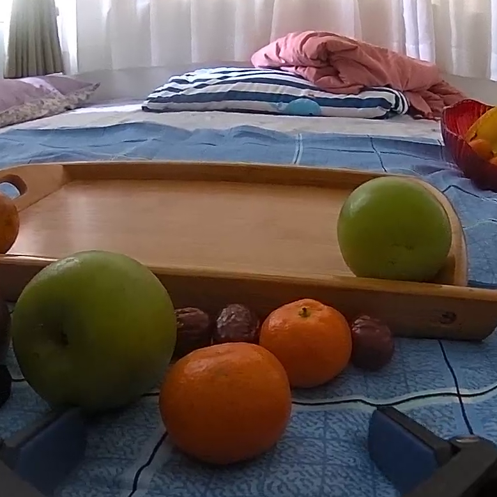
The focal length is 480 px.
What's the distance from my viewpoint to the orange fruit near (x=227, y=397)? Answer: Estimated at 13.4cm.
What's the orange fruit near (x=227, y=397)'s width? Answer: 3.9cm wide.
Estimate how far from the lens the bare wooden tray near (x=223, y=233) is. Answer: Its depth is about 31.5cm.
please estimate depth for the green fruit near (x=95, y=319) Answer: Maybe 14.4cm.
